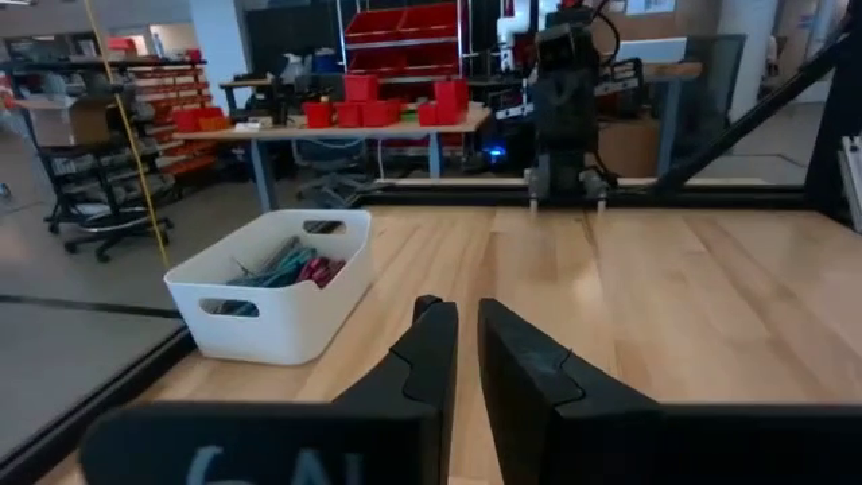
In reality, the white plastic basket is 19 cm wide.
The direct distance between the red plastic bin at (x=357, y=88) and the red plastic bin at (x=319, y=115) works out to 27 cm.
